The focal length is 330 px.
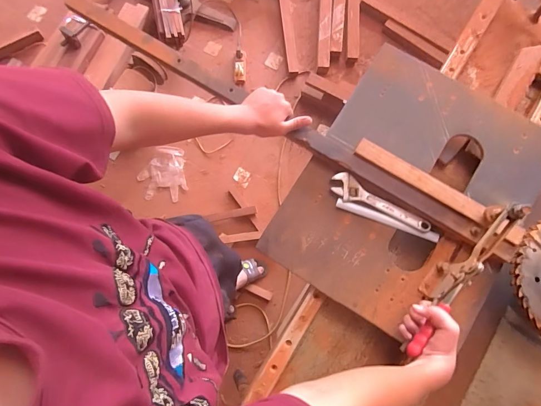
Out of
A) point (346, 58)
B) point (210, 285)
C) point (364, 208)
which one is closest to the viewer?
point (210, 285)

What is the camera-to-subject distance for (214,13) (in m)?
1.655

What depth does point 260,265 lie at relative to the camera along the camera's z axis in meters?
1.444

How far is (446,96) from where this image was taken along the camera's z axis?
679 millimetres

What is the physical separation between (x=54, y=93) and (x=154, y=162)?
127.1 cm

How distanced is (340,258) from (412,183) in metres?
0.189

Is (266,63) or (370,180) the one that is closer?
(370,180)

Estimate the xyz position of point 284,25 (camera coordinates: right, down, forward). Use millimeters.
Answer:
(66, -865, 1643)

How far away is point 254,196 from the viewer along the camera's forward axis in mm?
1517

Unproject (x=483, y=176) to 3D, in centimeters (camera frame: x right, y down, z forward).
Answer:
(41.3, -5.0, 65.6)

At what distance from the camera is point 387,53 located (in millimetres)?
692

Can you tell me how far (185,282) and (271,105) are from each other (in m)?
0.355

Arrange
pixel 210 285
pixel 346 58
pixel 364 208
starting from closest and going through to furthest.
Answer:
pixel 210 285 < pixel 364 208 < pixel 346 58

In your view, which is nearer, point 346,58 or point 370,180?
point 370,180

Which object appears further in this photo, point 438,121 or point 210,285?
point 438,121

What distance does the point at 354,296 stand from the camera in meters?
0.599

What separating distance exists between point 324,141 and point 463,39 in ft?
1.344

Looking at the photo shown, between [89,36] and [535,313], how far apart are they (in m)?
1.853

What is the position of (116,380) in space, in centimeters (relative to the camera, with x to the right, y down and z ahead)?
(-10.1, 11.7, 21.2)

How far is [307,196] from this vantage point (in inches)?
25.00

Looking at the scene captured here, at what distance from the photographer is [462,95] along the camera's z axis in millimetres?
683

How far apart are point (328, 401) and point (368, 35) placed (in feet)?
5.644

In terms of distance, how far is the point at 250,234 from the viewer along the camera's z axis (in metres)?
1.422
